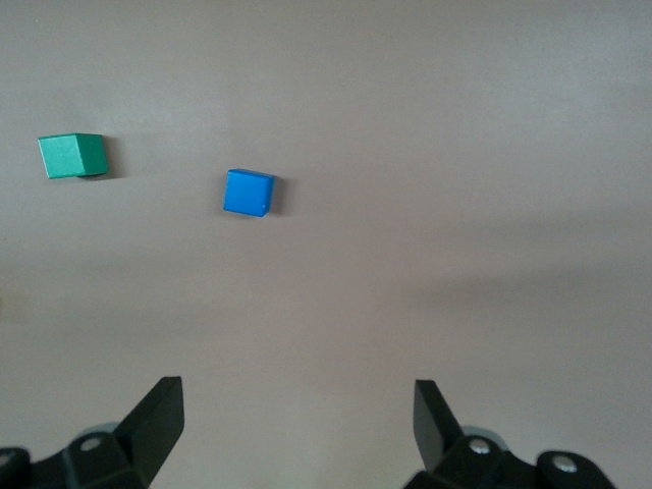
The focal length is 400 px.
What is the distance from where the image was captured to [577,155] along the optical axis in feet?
1.604

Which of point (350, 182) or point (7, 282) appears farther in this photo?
point (7, 282)

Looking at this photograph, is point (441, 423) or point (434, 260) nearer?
point (441, 423)

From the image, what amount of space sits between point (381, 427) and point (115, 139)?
0.549 m

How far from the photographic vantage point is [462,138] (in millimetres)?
490

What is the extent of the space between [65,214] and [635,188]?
0.749m

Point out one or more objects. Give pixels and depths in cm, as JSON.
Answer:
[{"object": "green block", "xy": [72, 156], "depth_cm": 46.6}, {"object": "blue block", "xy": [249, 192], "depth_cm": 47.0}]

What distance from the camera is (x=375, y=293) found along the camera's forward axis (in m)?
0.541

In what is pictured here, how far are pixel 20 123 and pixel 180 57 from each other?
0.231 meters

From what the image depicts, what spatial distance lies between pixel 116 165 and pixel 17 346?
1.060 ft

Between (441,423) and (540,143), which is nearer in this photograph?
(441,423)

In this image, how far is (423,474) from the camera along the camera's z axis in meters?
0.089

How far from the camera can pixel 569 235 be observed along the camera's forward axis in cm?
51.2

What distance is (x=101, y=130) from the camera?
1.655 ft

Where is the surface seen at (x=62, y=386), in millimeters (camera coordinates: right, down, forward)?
(-406, 214, 595)

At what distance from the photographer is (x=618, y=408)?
567mm

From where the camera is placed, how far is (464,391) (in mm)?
570

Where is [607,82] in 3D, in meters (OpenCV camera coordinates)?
(0.335, -0.197, 0.468)
